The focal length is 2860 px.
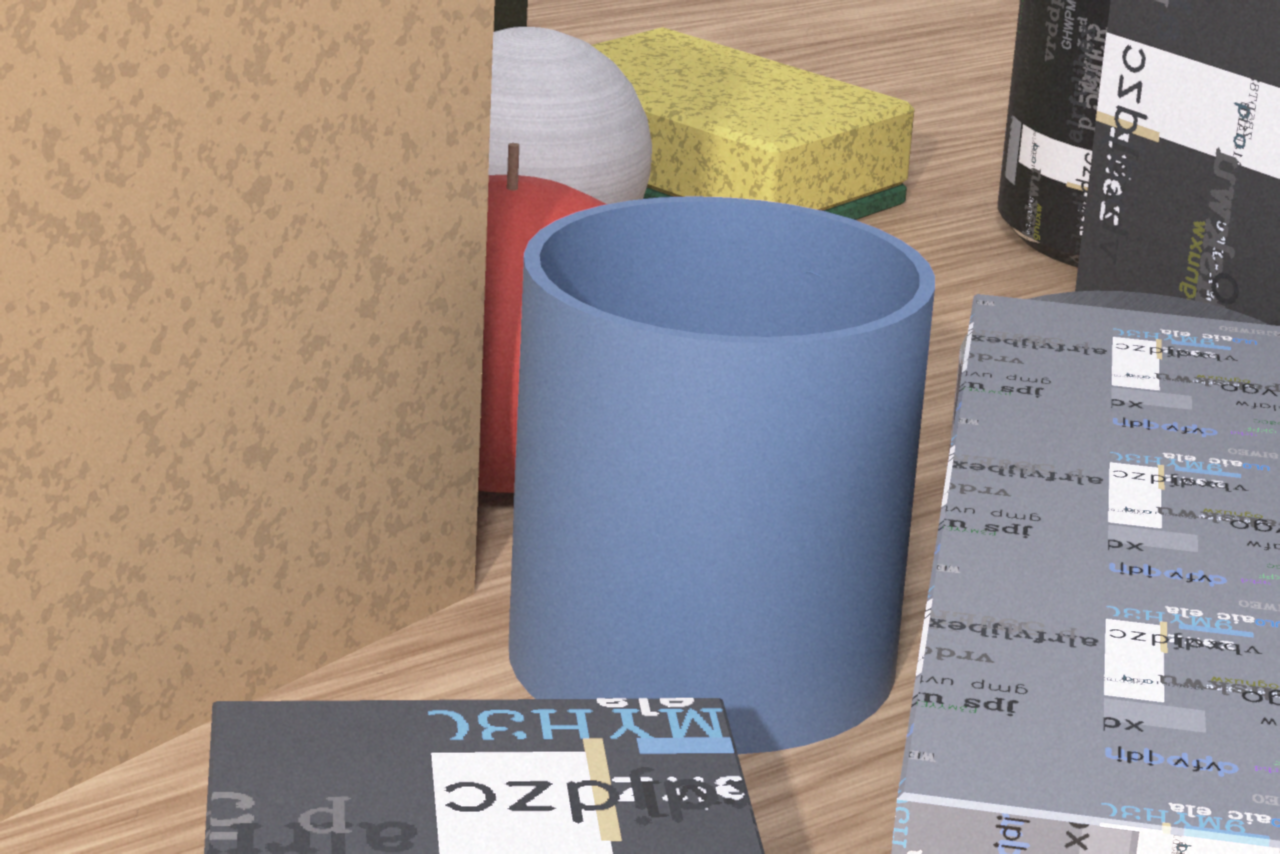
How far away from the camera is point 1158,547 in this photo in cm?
47.9

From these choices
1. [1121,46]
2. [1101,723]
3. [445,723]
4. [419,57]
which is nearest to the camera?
[1101,723]

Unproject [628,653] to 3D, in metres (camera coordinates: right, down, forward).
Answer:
(-0.002, 0.043, 0.541)

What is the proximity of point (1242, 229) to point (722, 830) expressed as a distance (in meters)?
0.291

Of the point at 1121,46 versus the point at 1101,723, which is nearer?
the point at 1101,723

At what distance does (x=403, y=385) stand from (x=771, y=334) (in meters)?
0.080

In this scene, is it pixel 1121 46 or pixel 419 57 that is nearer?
pixel 419 57

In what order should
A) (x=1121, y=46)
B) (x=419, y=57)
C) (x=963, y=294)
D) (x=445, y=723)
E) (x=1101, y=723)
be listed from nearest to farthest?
(x=1101, y=723) → (x=445, y=723) → (x=419, y=57) → (x=1121, y=46) → (x=963, y=294)

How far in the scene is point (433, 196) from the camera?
0.553 m

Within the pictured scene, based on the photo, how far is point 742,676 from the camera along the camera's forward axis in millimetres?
539

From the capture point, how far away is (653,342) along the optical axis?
0.515m

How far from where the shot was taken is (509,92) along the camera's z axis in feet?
2.409

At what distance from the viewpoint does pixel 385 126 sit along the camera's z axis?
536 mm

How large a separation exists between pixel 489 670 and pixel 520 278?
8.9 cm

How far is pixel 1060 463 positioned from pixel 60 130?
18.3 cm

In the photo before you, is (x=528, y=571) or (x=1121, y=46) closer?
(x=528, y=571)

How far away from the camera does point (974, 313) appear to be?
1.885ft

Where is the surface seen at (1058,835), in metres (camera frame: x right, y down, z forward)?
(0.059, 0.057, 0.400)

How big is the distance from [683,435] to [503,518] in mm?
123

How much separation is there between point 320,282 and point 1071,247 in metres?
0.318

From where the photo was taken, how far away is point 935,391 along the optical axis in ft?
2.349

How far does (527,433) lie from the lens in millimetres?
547

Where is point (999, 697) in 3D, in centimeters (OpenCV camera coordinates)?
(5.4, 4.1, 42.9)
